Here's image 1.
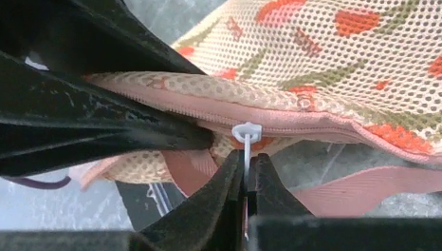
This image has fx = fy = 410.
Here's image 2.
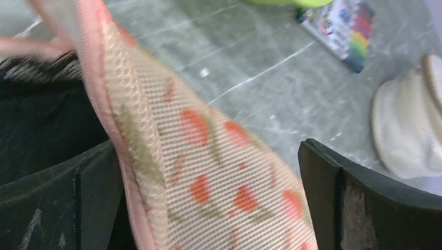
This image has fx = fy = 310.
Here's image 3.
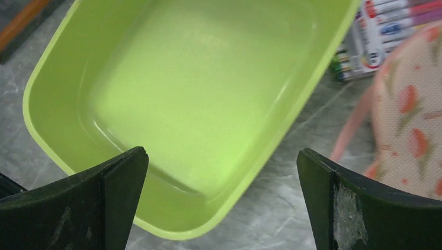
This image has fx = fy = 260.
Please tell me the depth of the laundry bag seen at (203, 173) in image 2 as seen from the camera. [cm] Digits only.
20.8
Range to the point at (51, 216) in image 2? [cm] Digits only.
8.6
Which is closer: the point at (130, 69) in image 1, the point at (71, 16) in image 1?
point at (71, 16) in image 1
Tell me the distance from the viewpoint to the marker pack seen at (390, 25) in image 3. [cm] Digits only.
30.1
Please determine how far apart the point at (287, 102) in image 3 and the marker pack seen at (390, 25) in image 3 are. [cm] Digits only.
15.7
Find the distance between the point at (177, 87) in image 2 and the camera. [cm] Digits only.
20.4
